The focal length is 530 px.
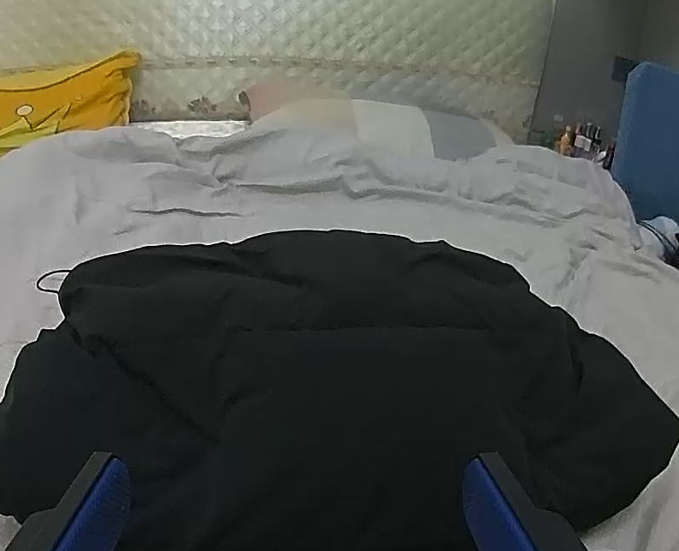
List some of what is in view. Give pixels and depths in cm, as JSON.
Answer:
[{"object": "yellow pillow", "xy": [24, 119], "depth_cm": 104.1}, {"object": "black puffy jacket", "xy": [315, 402], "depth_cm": 33.2}]

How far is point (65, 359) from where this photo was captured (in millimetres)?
343

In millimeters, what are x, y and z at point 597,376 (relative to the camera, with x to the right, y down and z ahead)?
(230, 85, 420)

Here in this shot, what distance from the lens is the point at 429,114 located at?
3.974 feet

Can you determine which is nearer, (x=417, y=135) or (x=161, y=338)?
(x=161, y=338)

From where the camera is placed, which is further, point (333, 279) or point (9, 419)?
point (333, 279)

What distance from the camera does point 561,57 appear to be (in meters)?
1.452

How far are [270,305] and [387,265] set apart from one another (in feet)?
0.380

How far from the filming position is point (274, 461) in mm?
305

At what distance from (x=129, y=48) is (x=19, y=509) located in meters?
1.262

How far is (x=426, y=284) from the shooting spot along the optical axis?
17.36 inches

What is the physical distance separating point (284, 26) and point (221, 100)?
26.3 centimetres

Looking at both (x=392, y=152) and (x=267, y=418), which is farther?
(x=392, y=152)

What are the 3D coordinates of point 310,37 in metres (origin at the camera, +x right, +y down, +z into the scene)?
(-0.066, -0.635, 1.301)

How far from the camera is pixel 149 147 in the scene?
0.855 metres

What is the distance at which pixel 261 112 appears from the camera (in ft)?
3.919

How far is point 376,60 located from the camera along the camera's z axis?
4.441ft

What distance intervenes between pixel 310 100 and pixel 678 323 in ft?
2.959
